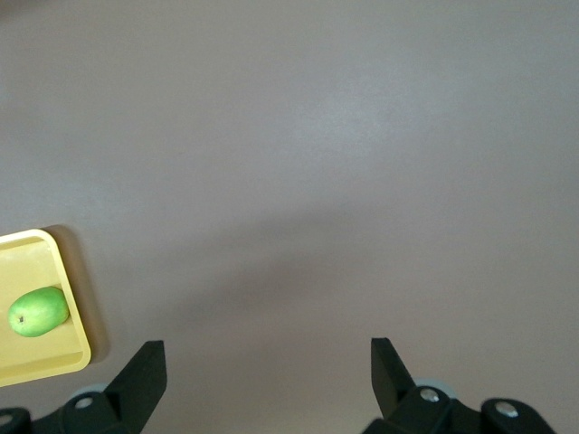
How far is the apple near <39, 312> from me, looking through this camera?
~57.2 cm.
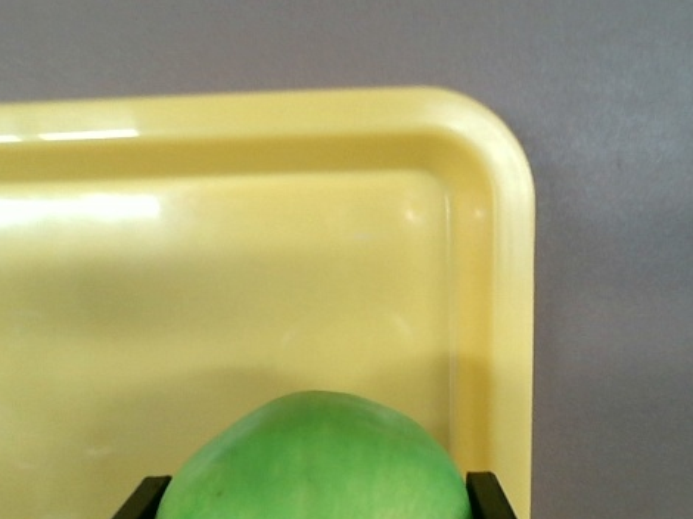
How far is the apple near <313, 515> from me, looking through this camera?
~11.4 cm.
